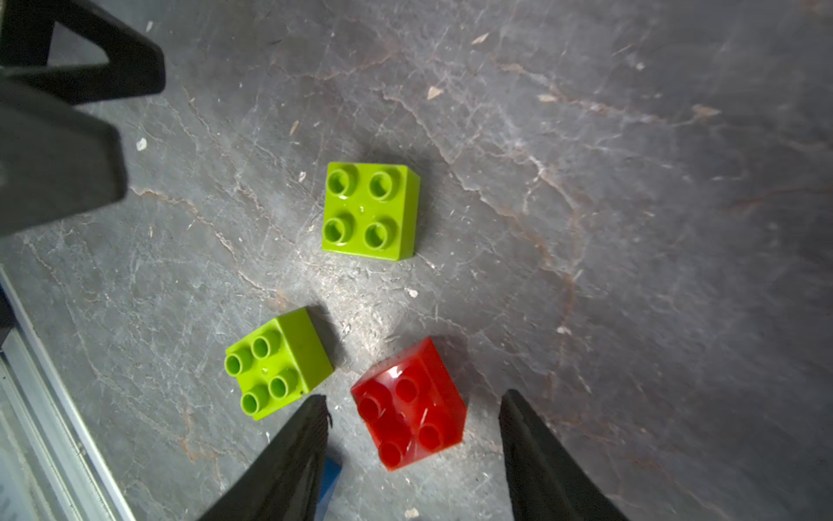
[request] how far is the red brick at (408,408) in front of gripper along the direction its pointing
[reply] That'd be 0.006 metres.
